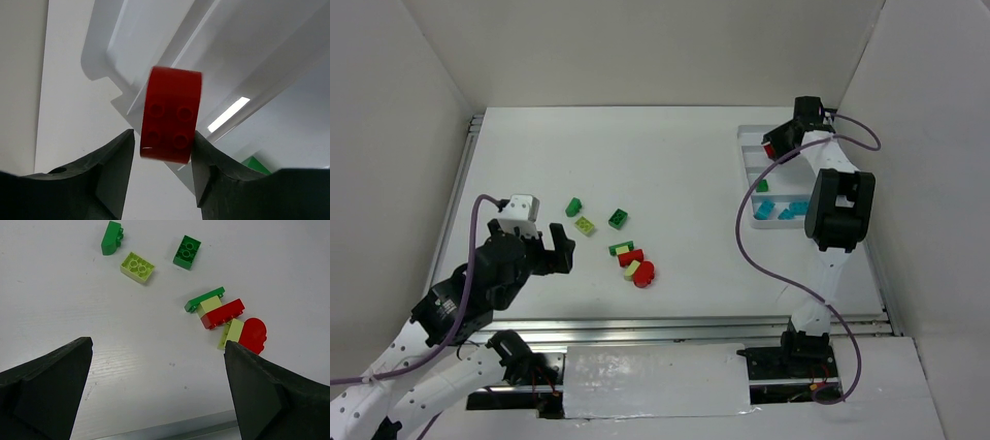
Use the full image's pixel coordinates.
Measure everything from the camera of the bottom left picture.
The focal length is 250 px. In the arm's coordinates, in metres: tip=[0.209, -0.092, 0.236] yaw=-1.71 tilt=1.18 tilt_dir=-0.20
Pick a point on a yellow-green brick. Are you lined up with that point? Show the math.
Yellow-green brick: at (138, 267)
Going straight down, the gripper lands at: (138, 372)
Error right in the picture ≈ -0.010 m
Error up in the picture ≈ 0.162 m
Picture right, in the arm's axes = (cos(yaw), sin(yaw)) = (cos(-1.71), sin(-1.71)) = (-0.139, -0.990)
Picture up, in the arm's axes = (-sin(yaw), cos(yaw)) = (0.990, -0.139)
Move = error right × picture right + error up × picture up = -0.010 × (-0.139, -0.990) + 0.162 × (0.990, -0.139) = (0.162, -0.013) m
New position = tip + move = (0.209, -0.092) + (0.162, -0.013) = (0.371, -0.105) m
Distance to move = √(0.162² + (-0.013)²) = 0.163 m
Lined up (within 0.02 m)? 0.163 ≥ 0.02, so no
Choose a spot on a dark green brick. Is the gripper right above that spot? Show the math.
Dark green brick: at (187, 252)
Going straight down, the gripper lands at: (138, 372)
Error right in the picture ≈ 0.071 m
Error up in the picture ≈ 0.196 m
Picture right, in the arm's axes = (cos(yaw), sin(yaw)) = (cos(-1.71), sin(-1.71)) = (-0.139, -0.990)
Picture up, in the arm's axes = (-sin(yaw), cos(yaw)) = (0.990, -0.139)
Move = error right × picture right + error up × picture up = 0.071 × (-0.139, -0.990) + 0.196 × (0.990, -0.139) = (0.184, -0.098) m
New position = tip + move = (0.209, -0.092) + (0.184, -0.098) = (0.393, -0.190) m
Distance to move = √(0.184² + (-0.098)²) = 0.208 m
Lined up (within 0.02 m)? 0.208 ≥ 0.02, so no
